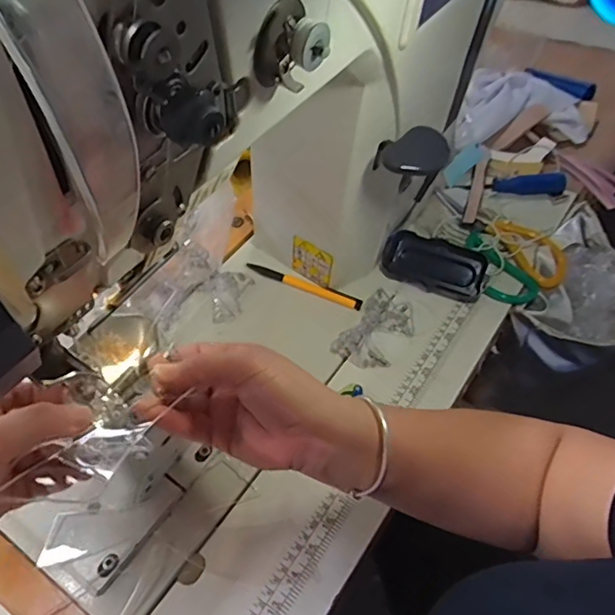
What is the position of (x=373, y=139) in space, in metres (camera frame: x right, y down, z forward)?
(0.055, -0.140, 0.452)

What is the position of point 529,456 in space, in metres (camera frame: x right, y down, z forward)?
(0.152, 0.102, 0.373)

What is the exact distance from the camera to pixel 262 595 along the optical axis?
42.5 centimetres

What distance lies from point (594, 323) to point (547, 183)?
184 millimetres

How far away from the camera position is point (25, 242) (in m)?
0.20

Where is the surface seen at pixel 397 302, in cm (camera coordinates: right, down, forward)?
(9.8, -0.6, 58.9)

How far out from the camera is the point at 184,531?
45.1cm

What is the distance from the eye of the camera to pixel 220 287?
584mm

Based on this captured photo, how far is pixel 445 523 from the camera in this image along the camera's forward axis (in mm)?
372

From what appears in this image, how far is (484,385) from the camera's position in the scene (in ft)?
2.41

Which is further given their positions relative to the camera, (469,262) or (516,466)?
(469,262)

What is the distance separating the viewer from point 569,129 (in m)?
0.74

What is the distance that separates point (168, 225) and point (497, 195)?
0.54 meters

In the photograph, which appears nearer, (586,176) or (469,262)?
(469,262)

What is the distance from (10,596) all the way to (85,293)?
0.989 ft

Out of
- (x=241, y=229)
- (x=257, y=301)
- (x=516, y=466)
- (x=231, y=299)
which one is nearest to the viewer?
(x=516, y=466)

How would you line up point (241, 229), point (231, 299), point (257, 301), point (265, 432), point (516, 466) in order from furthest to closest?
point (257, 301)
point (241, 229)
point (231, 299)
point (516, 466)
point (265, 432)

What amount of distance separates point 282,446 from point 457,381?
26.2 cm

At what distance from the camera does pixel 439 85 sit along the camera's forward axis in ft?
2.35

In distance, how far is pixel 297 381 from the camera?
32.7 centimetres

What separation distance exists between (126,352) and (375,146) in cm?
26.3

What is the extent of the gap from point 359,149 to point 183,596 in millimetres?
386

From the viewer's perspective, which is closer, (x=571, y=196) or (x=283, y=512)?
(x=283, y=512)
